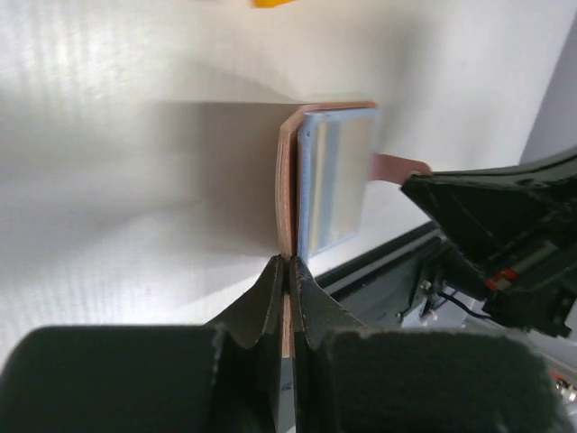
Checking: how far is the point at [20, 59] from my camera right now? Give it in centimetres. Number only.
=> 10.5
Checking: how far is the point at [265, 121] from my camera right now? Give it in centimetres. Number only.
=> 18.4
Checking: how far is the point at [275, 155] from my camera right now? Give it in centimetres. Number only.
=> 19.8
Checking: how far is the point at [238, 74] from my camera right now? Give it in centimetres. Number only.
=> 16.2
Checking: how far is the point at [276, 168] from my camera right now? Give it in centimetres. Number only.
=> 18.4
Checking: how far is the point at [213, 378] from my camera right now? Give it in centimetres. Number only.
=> 3.1
